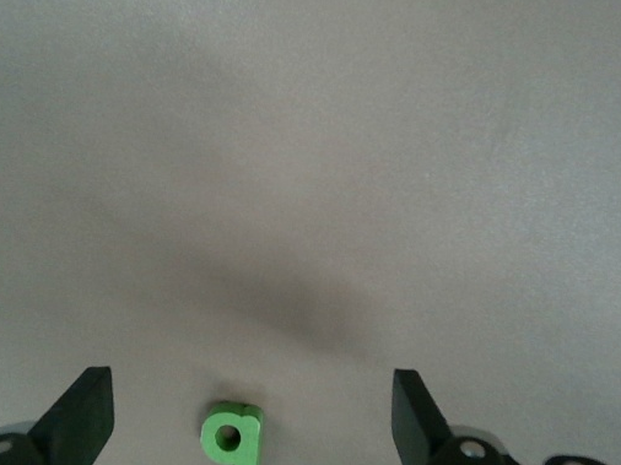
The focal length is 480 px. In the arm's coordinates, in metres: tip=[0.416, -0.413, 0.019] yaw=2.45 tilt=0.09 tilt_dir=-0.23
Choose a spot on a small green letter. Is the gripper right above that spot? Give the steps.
Small green letter: at (231, 438)
Going straight down, the gripper lands at: (262, 360)
Offset right in the image ≈ -0.014 m
Offset up in the image ≈ -0.034 m
Image right, in the arm's axes = (cos(yaw), sin(yaw)) = (cos(2.45), sin(2.45)) = (-0.770, 0.638)
Image up, in the arm's axes = (-sin(yaw), cos(yaw)) = (-0.638, -0.770)
Move = offset right × image right + offset up × image up = -0.014 × (-0.770, 0.638) + (-0.034) × (-0.638, -0.770) = (0.032, 0.017) m
Goal = tip + move = (0.416, -0.413) + (0.032, 0.017) = (0.448, -0.396) m
Distance to move = √(0.032² + 0.017²) = 0.036 m
Lined up (within 0.02 m)? 0.036 ≥ 0.02, so no
